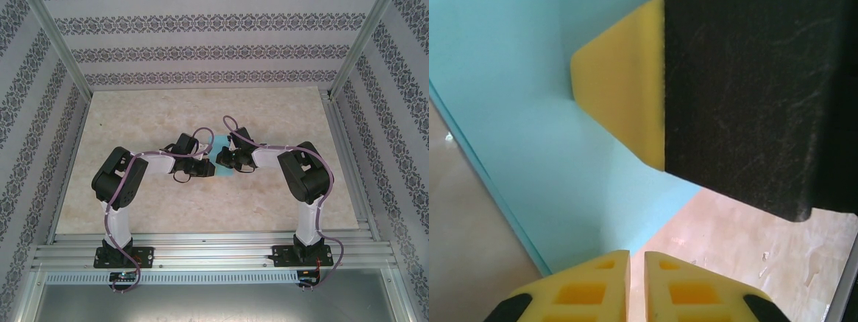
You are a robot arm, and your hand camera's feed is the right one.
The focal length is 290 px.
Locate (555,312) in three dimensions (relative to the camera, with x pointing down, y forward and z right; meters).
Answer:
(0.030, 0.057, -0.018)

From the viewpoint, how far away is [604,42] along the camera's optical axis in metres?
0.067

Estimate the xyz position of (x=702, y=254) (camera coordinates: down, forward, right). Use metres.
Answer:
(0.045, 0.139, 0.028)

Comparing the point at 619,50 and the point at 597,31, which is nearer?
the point at 619,50

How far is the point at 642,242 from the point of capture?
11.1cm

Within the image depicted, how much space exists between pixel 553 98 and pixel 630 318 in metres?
0.084

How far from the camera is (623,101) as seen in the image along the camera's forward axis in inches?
2.62

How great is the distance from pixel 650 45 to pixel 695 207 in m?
0.091

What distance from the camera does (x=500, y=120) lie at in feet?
0.243

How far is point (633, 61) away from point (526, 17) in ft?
0.127

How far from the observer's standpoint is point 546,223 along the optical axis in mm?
84

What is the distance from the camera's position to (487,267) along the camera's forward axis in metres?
0.074

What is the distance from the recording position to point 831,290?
29.5cm

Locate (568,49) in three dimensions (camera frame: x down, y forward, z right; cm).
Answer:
(-3.4, 8.6, -2.2)

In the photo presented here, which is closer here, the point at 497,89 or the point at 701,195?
the point at 497,89

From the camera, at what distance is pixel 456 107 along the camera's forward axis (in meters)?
0.067

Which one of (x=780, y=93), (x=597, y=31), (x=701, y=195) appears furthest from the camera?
(x=701, y=195)

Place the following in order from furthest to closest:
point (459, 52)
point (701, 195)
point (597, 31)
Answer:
1. point (701, 195)
2. point (597, 31)
3. point (459, 52)

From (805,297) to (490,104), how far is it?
273mm

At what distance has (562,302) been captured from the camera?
0.068 meters

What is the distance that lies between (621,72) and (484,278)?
0.063 m

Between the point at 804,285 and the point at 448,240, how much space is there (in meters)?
0.258

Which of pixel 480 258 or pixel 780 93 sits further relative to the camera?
pixel 480 258
